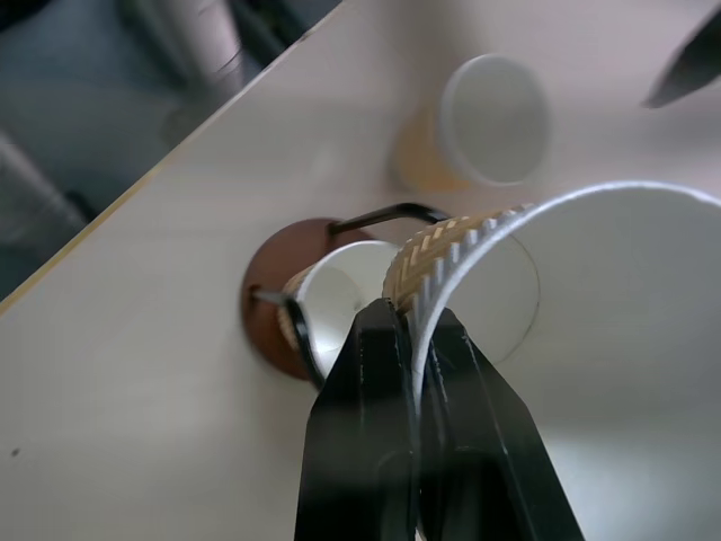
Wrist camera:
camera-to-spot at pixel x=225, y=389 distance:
27cm
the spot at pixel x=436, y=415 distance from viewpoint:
6cm
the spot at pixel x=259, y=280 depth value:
27cm
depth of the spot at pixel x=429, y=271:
8cm
